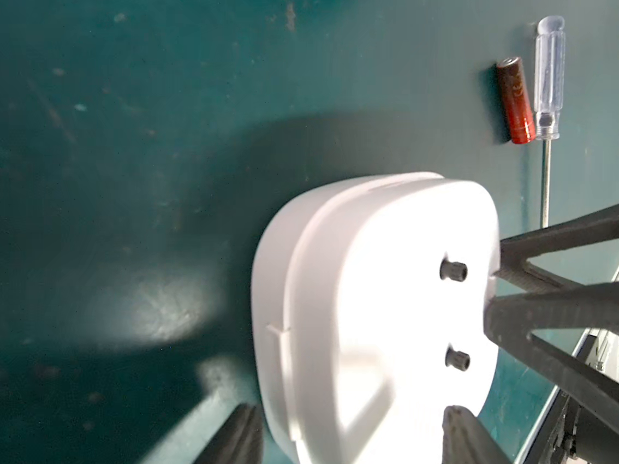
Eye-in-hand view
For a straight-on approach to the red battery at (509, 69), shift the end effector 3.4 inches right and 2.6 inches up.
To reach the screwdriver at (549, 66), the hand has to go right.
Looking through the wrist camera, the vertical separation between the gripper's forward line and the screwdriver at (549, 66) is 2.5 inches up.
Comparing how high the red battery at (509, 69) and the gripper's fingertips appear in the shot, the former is higher.
